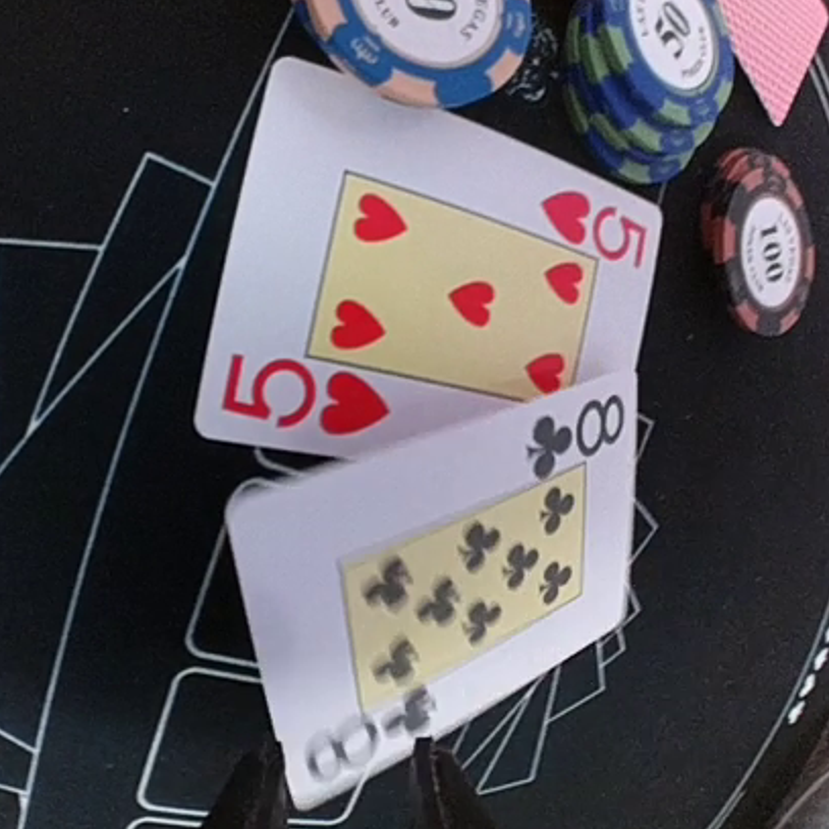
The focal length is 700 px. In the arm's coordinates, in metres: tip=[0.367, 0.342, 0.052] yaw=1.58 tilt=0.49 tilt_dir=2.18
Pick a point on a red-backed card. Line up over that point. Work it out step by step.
Red-backed card: at (779, 17)
Spot straight below the gripper: (282, 685)
Error right in the image ≈ 0.138 m
Error up in the image ≈ 0.151 m
Image right, in the arm's axes = (cos(yaw), sin(yaw)) = (cos(1.58), sin(1.58)) = (-0.009, 1.000)
Image up, in the arm's axes = (-sin(yaw), cos(yaw)) = (-1.000, -0.009)
Move = error right · image right + error up · image up = 0.138 · (-0.009, 1.000) + 0.151 · (-1.000, -0.009) = (-0.152, 0.137) m
Goal = tip + move = (0.367, 0.342) + (-0.152, 0.137) = (0.215, 0.479) m
Distance to move = √((-0.152)² + 0.137²) = 0.205 m
Lined up before the move (within 0.02 m)? 0.205 ≥ 0.02, so no
